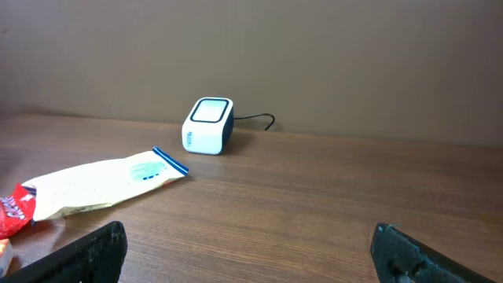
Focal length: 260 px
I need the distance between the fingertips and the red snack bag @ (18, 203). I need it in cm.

around 43.1 cm

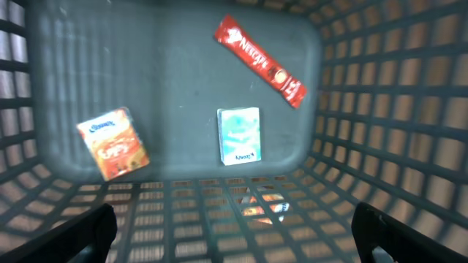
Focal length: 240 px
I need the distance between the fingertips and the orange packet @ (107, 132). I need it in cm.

around 22.5 cm

